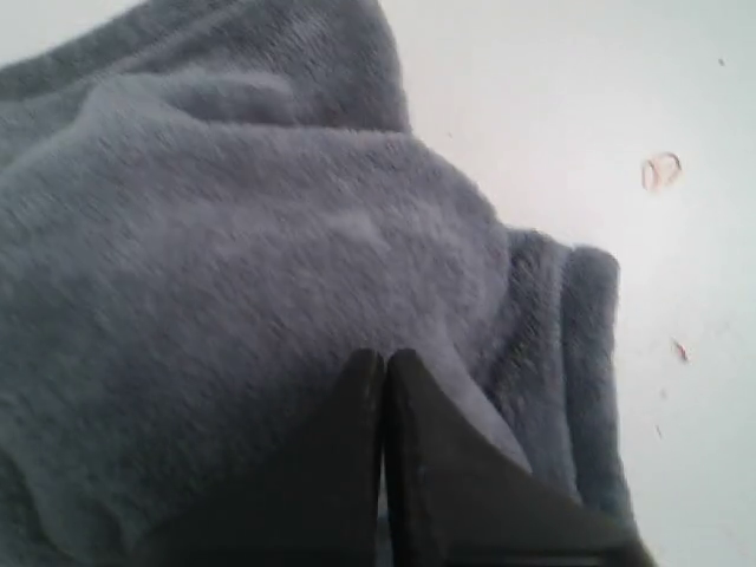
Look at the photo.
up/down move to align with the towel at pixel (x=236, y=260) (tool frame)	1 inch up
